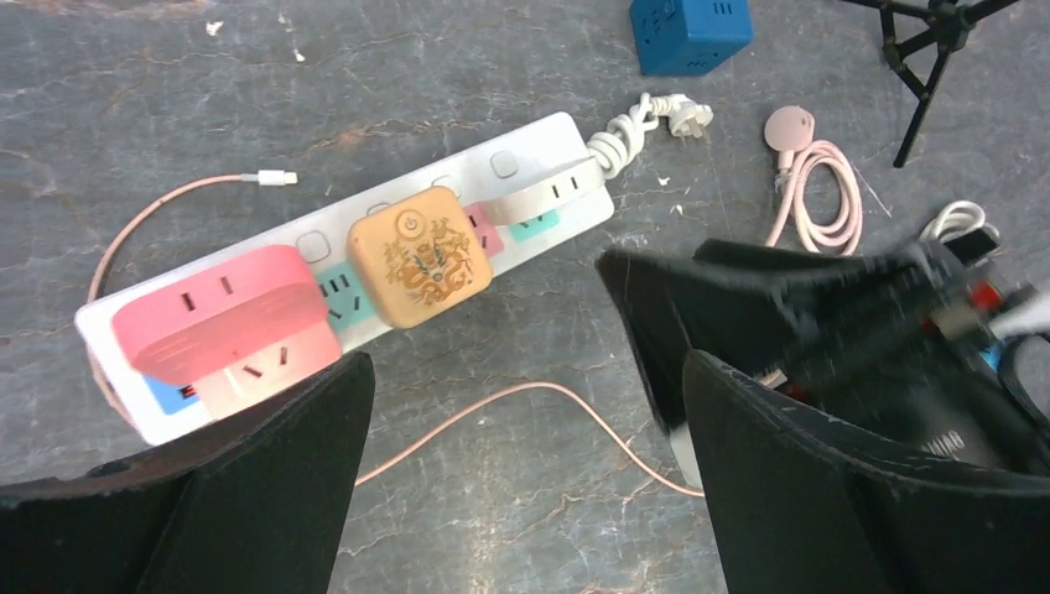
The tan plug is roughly 6 centimetres across.
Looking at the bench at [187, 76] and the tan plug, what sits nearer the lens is the tan plug.
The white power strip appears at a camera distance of 35 centimetres.
